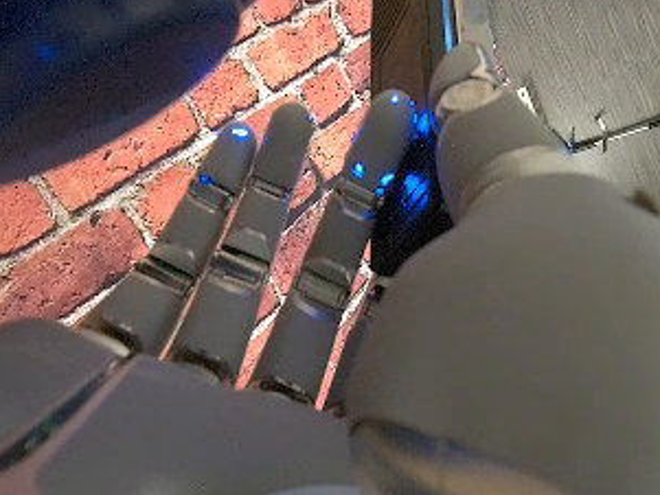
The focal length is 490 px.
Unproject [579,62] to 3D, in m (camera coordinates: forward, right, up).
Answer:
(1.820, 0.900, 0.613)

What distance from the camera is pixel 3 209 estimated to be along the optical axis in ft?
1.43

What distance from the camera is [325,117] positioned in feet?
2.27

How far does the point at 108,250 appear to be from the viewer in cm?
48.2

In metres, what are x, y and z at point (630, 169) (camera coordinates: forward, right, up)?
(1.862, 1.118, 0.263)

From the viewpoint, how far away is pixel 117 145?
0.51 meters

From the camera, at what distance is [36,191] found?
45.4 cm

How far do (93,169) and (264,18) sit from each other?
0.31 m

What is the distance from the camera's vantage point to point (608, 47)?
5.742 ft

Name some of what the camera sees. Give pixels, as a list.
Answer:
- stapler (411,204)

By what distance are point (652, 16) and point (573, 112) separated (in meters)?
0.36

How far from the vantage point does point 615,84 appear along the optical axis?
1778mm

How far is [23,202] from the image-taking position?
446 millimetres

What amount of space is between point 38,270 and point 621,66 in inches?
75.45
